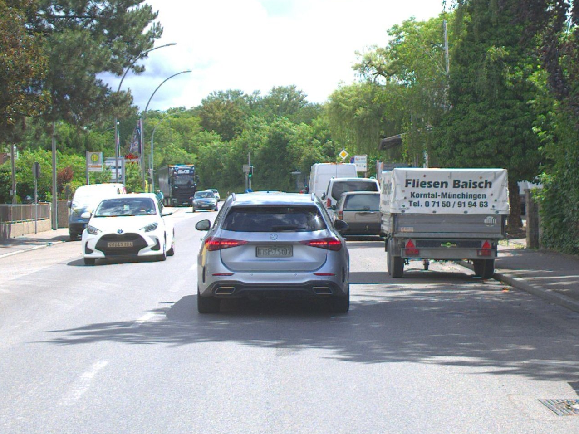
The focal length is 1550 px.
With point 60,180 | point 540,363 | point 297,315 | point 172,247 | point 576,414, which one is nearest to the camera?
point 576,414

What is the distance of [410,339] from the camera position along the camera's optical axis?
15615 millimetres

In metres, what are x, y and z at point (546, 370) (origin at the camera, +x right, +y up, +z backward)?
(2.17, -1.29, -13.13)

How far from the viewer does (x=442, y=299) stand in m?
21.2

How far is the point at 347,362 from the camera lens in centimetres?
1365

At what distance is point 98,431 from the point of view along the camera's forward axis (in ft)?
32.2

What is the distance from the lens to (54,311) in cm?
1953

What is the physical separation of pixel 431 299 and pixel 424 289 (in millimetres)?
2008

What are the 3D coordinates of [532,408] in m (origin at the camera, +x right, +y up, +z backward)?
(1.68, -1.32, -10.79)

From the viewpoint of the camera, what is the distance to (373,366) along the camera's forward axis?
13618mm

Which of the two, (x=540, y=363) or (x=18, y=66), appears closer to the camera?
(x=540, y=363)

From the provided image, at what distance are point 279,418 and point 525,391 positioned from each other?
236cm

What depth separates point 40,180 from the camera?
249ft

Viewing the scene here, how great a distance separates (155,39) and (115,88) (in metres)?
2.39

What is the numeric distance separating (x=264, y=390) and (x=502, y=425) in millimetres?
2305

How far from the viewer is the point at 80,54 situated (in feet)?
155

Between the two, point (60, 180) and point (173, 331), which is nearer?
point (173, 331)

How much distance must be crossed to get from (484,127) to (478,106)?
876 millimetres

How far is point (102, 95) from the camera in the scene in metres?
50.9

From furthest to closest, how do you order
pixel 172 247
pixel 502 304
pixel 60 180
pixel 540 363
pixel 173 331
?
pixel 60 180
pixel 172 247
pixel 502 304
pixel 173 331
pixel 540 363

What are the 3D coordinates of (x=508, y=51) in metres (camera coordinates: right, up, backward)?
(5.89, 4.42, -41.75)

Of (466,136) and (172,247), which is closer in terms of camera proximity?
(172,247)

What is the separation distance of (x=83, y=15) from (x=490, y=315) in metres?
35.0
